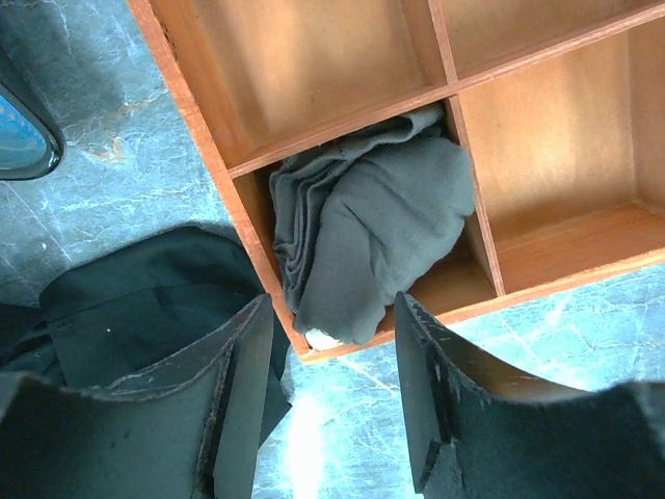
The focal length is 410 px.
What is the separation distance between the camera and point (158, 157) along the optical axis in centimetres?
19.0

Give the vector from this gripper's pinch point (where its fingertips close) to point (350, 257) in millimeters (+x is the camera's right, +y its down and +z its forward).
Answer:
(6, -16, 8)

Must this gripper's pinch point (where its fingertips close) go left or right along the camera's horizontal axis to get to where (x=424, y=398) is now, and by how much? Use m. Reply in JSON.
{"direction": "right", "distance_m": 0.021}

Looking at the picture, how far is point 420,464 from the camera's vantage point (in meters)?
0.099

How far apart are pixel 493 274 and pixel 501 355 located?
93mm

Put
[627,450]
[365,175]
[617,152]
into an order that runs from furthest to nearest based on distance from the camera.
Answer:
[617,152] > [365,175] > [627,450]

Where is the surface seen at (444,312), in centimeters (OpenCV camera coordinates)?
(4.3, 2.5, 16.7)

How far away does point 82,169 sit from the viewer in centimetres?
19.3

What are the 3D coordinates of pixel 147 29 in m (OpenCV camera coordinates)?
(-0.060, -0.070, 0.127)

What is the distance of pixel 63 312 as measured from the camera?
8.13 inches

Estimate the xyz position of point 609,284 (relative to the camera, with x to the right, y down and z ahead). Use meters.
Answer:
(0.142, 0.017, 0.212)

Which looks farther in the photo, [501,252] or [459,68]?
[501,252]

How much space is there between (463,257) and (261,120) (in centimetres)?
11.4

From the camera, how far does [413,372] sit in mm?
107

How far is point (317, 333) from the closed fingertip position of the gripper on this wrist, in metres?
0.019

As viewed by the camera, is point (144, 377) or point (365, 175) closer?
point (144, 377)

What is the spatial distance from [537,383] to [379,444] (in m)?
0.215

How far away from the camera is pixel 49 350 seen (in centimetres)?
20.5

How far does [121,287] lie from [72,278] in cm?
2.5

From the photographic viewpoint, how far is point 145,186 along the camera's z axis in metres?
0.196

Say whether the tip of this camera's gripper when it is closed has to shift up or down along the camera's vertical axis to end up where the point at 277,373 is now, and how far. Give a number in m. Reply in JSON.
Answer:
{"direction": "down", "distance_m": 0.049}

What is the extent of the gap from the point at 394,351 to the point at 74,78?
0.206 meters

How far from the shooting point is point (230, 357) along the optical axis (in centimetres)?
8.9

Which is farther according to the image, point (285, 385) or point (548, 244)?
point (285, 385)

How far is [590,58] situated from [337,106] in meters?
0.106

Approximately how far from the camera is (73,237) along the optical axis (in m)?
0.207

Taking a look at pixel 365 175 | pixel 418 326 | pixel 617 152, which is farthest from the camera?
pixel 617 152
